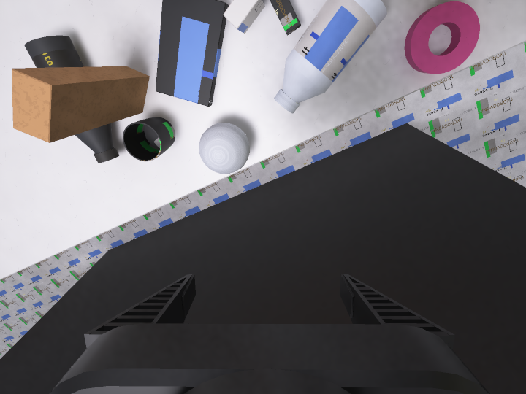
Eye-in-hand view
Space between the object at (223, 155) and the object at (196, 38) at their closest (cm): 2.5
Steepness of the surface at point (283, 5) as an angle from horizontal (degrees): 0
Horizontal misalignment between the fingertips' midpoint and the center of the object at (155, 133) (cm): 18.2
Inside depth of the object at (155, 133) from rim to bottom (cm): 4.9
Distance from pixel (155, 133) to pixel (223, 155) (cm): 9.2
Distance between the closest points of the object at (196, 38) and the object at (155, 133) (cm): 3.5
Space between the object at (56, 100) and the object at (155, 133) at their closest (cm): 0.9
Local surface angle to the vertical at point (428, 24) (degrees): 90
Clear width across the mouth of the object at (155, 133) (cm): 4.8
